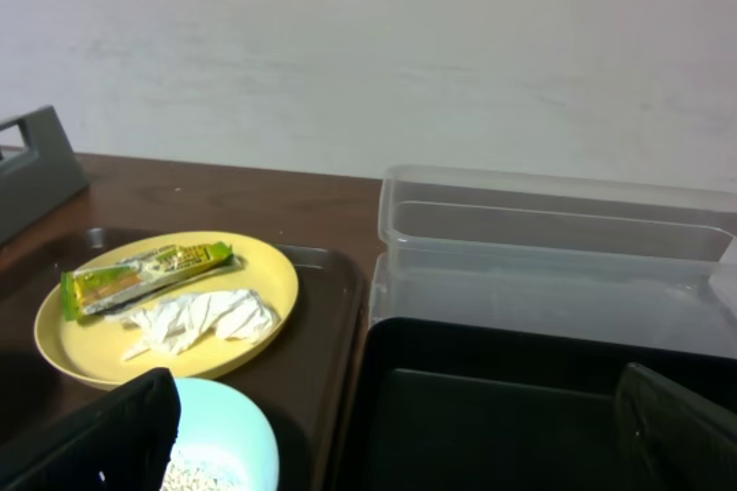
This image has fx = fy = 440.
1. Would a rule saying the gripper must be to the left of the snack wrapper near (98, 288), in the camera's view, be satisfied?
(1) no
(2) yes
(1) no
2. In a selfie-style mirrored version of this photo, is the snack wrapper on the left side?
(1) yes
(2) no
(2) no
